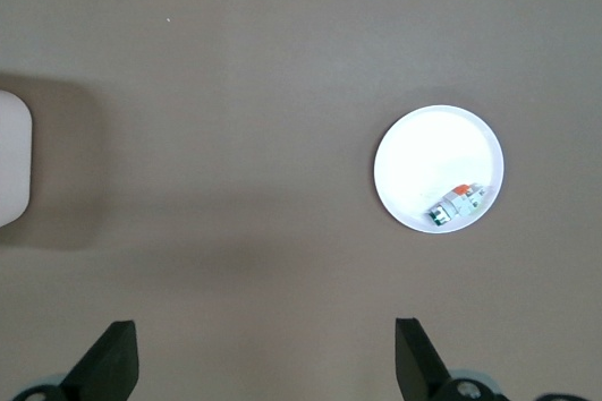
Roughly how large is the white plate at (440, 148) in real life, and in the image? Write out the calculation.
Actual size ≈ 18.5 cm
Edge pixels: (374, 169), (503, 169)
Size in the image = 503 - 374 = 129 px
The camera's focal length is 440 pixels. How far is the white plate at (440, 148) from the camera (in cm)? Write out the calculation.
Depth = focal length * actual size / size in the image = 440 * 18.5 / 129 = 63.1 cm
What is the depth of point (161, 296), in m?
0.675
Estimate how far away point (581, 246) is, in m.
0.650
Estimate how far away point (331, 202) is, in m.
0.652
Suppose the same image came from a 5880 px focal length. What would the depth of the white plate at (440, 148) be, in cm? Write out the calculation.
Depth = focal length * actual size / size in the image = 5880 * 18.5 / 129 = 843.3 cm
